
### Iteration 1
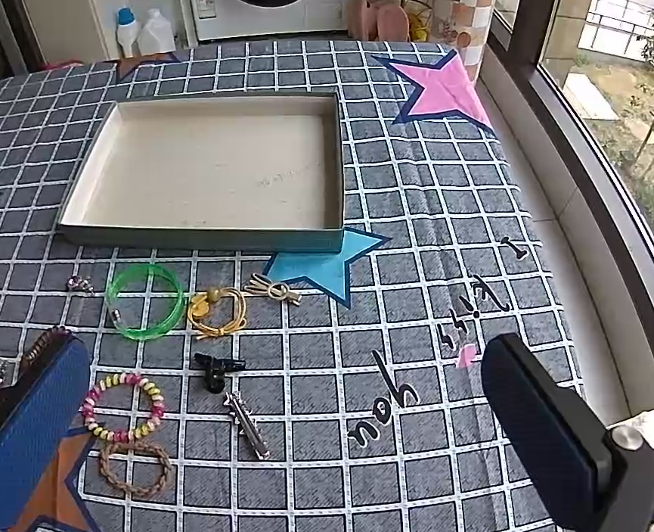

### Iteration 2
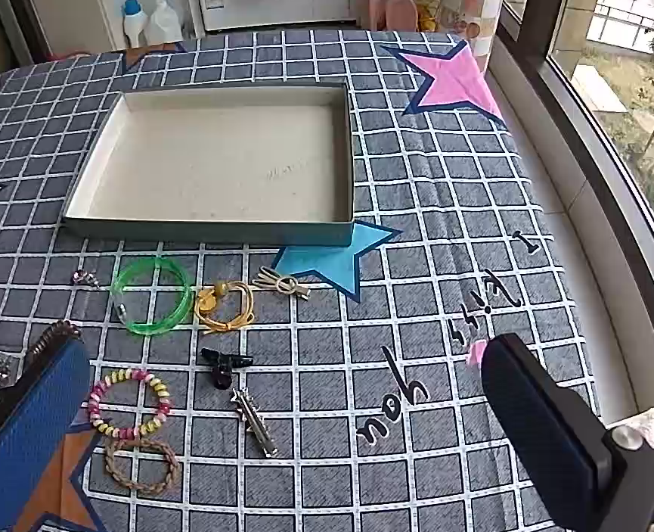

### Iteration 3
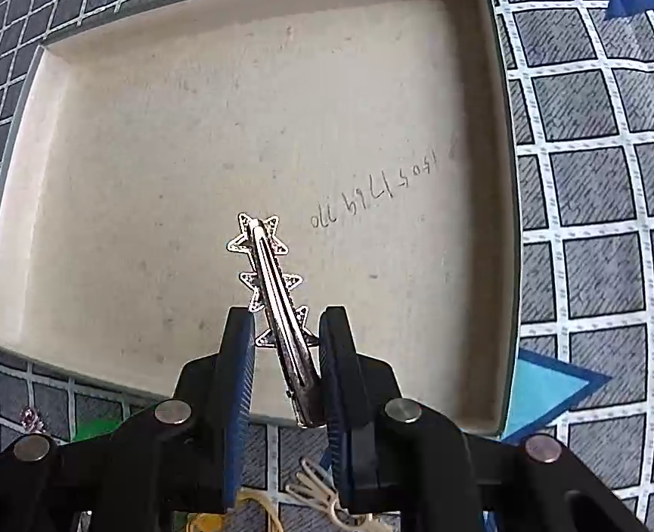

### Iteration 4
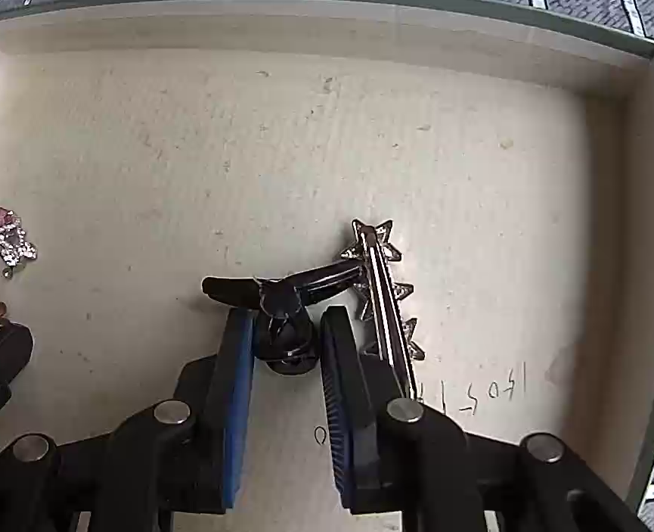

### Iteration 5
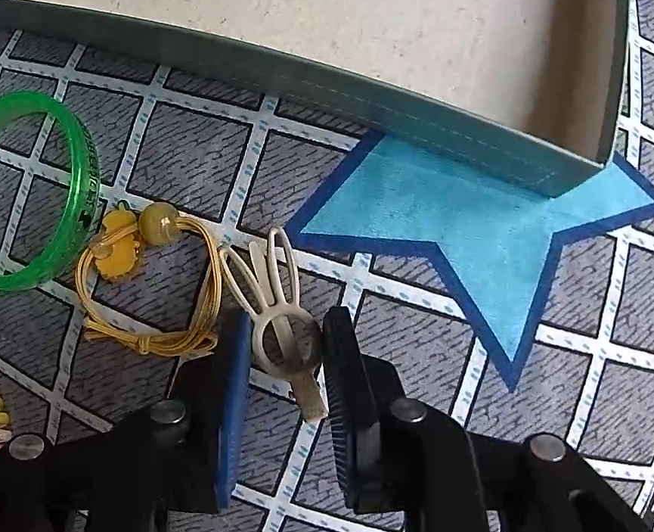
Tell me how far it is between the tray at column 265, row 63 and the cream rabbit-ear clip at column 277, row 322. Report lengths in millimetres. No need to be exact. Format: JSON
{"result_mm": 67}

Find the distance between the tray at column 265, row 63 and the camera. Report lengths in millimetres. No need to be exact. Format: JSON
{"result_mm": 108}

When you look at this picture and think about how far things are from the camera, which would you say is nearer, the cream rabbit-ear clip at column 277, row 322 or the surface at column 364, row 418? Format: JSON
{"result": "surface at column 364, row 418"}

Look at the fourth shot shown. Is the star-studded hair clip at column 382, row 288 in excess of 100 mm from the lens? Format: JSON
{"result": true}

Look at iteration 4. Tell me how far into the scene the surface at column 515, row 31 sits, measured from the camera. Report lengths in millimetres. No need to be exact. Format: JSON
{"result_mm": 115}

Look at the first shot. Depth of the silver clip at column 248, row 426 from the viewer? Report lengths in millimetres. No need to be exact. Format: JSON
{"result_mm": 352}

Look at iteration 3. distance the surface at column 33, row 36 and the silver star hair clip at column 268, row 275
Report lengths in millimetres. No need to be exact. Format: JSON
{"result_mm": 363}

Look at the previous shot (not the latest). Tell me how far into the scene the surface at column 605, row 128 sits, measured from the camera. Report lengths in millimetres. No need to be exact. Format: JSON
{"result_mm": 130}

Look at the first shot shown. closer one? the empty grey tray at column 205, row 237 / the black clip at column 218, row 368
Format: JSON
{"result": "black clip"}

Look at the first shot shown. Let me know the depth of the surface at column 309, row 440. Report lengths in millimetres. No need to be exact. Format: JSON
{"result_mm": 355}

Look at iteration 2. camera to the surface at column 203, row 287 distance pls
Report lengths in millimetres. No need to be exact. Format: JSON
{"result_mm": 419}

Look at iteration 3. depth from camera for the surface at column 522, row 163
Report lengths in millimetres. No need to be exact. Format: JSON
{"result_mm": 193}

